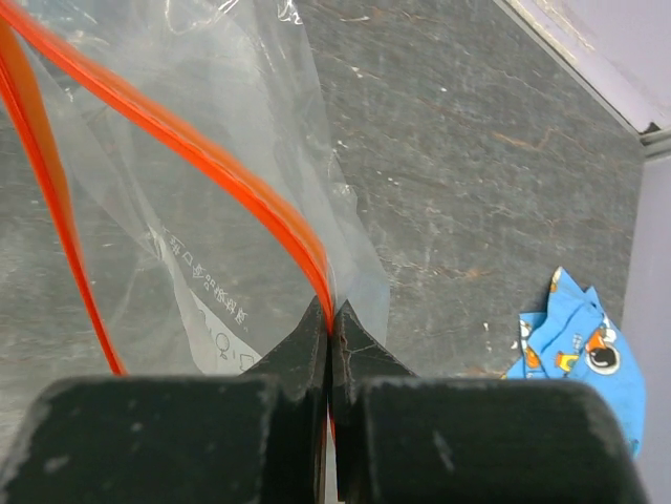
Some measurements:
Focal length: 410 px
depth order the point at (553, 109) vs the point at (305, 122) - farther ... the point at (553, 109)
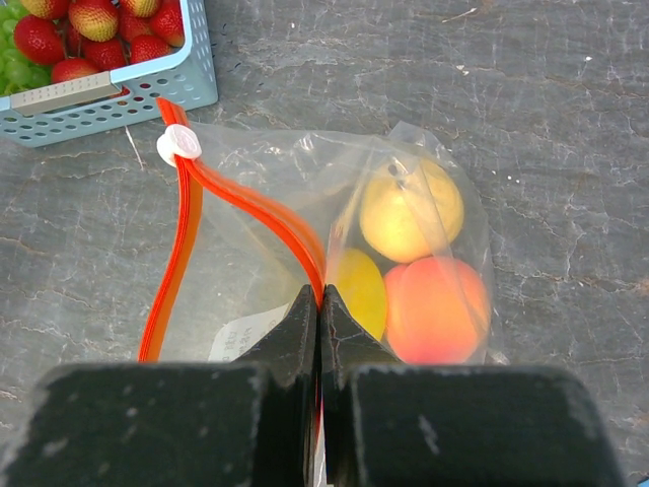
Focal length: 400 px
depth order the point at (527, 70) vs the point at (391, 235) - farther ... the point at (527, 70)
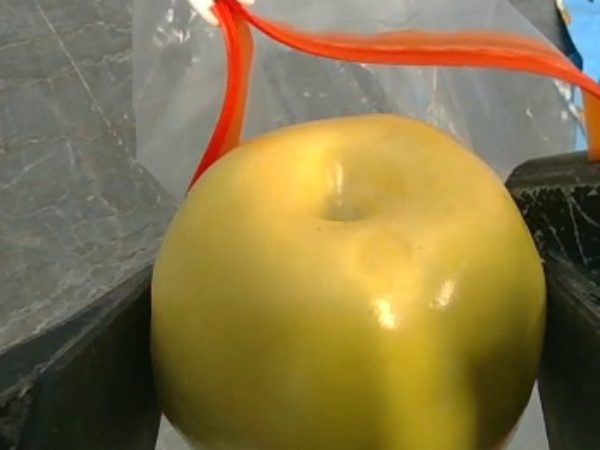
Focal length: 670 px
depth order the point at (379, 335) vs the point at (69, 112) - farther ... the point at (69, 112)
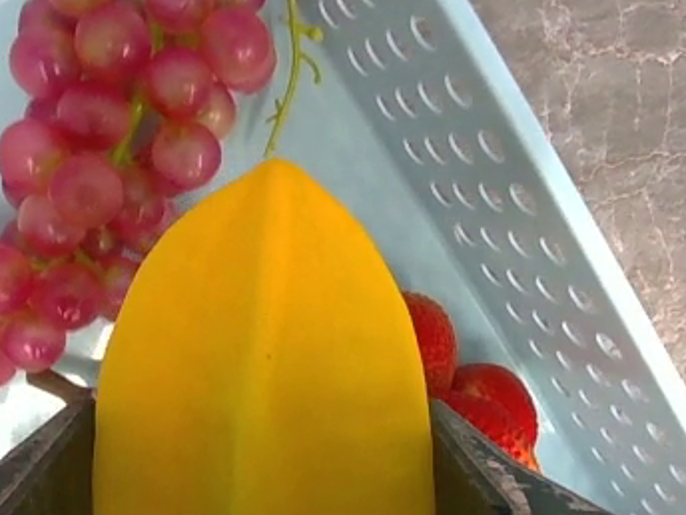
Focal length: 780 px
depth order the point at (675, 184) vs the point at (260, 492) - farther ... the point at (675, 184)
